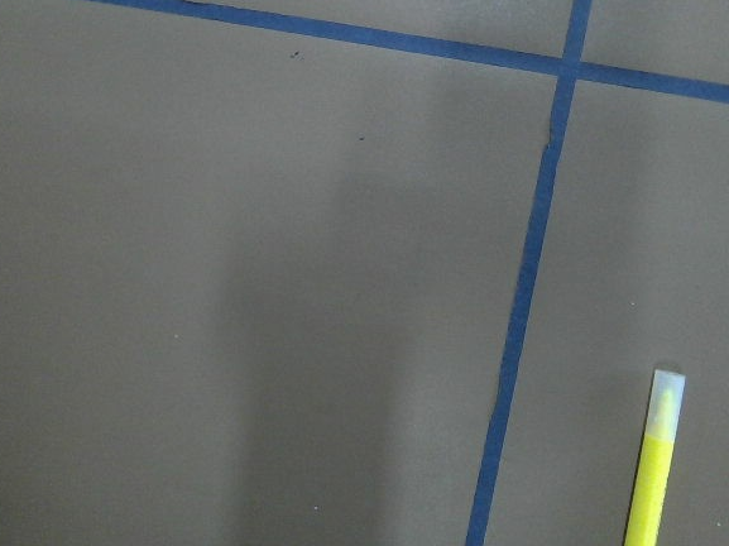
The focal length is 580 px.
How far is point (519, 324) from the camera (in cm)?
33.4
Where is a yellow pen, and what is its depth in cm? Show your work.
Position in the image: (667, 382)
Edge pixels: (639, 457), (670, 462)
Apparent size = sqrt((670 - 639)^2 + (462 - 457)^2) = 31 px
True size: about 1.7 cm
Distance = focal length * true size / apparent size = 580 * 1.7 / 31 = 31.8 cm
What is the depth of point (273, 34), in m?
0.350
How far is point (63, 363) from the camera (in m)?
0.359
